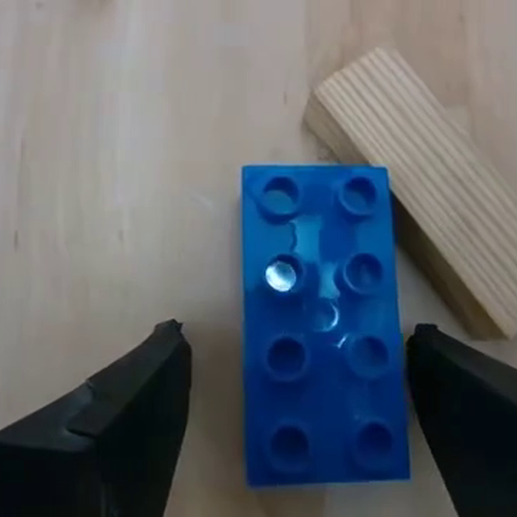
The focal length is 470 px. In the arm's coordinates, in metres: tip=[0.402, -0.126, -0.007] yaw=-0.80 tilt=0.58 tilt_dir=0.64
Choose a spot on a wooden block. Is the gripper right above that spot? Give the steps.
Wooden block: pixel (499, 273)
Where the gripper would land: (301, 344)
Error right in the picture ≈ 0.042 m
Error up in the picture ≈ 0.015 m
Picture right, in the arm's axes = (cos(yaw), sin(yaw)) = (cos(-0.80), sin(-0.80)) = (0.697, -0.717)
Picture up, in the arm's axes = (-sin(yaw), cos(yaw)) = (0.717, 0.697)
Move = error right * picture right + error up * picture up = 0.042 * (0.697, -0.717) + 0.015 * (0.717, 0.697) = (0.040, -0.020) m
Target = tip + move = (0.402, -0.126) + (0.040, -0.020) = (0.442, -0.146) m
Length of the move = sqrt(0.040^2 + (-0.020)^2) = 0.045 m
Lined up (within 0.02 m)? 0.045 >= 0.02, so no
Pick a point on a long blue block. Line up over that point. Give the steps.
Long blue block: pixel (326, 397)
Where the gripper would land: (301, 344)
Error right in the picture ≈ 0.001 m
Error up in the picture ≈ -0.011 m
Picture right, in the arm's axes = (cos(yaw), sin(yaw)) = (cos(-0.80), sin(-0.80)) = (0.697, -0.717)
Picture up, in the arm's axes = (-sin(yaw), cos(yaw)) = (0.717, 0.697)
Move = error right * picture right + error up * picture up = 0.001 * (0.697, -0.717) + (-0.011) * (0.717, 0.697) = (-0.007, -0.008) m
Target = tip + move = (0.402, -0.126) + (-0.007, -0.008) = (0.395, -0.134) m
Length of the move = sqrt((-0.007)^2 + (-0.008)^2) = 0.011 m
Lined up to begin with (within 0.02 m)? 0.011 < 0.02, so yes
